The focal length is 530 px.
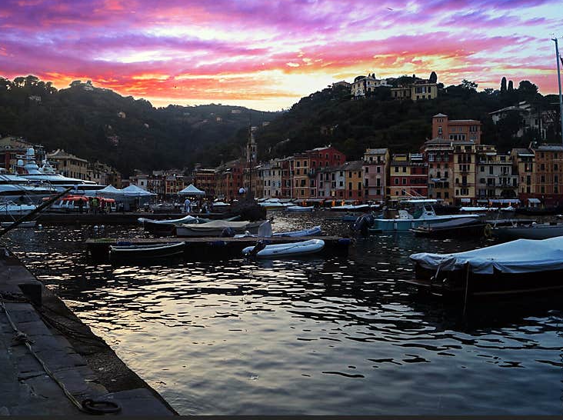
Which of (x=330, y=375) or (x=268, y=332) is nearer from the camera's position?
(x=330, y=375)

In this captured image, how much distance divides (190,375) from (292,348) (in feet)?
8.78

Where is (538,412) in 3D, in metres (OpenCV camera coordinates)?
(3.99, 3.14, 8.08)

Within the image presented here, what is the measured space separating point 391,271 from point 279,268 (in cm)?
528

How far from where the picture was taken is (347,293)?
18673 mm

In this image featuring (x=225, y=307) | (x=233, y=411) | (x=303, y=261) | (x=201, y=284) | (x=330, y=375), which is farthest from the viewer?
(x=303, y=261)

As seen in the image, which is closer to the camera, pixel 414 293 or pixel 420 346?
pixel 420 346

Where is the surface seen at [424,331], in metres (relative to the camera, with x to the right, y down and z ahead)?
(3.57, 3.05, 13.13)

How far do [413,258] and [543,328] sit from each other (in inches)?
195

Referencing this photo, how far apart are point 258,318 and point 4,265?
9.04m

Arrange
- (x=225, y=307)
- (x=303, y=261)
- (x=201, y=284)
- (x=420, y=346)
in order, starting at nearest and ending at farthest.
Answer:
(x=420, y=346) < (x=225, y=307) < (x=201, y=284) < (x=303, y=261)

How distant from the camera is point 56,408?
5.65 metres

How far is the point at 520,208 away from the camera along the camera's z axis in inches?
3053

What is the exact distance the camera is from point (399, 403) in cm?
843

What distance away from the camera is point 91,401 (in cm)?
568

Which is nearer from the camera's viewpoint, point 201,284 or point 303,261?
point 201,284

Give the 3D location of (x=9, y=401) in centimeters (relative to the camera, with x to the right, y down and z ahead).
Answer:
(-290, 204, 571)

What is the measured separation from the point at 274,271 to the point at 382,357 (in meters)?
13.7

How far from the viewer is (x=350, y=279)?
21833 millimetres

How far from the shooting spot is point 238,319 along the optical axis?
1460 cm
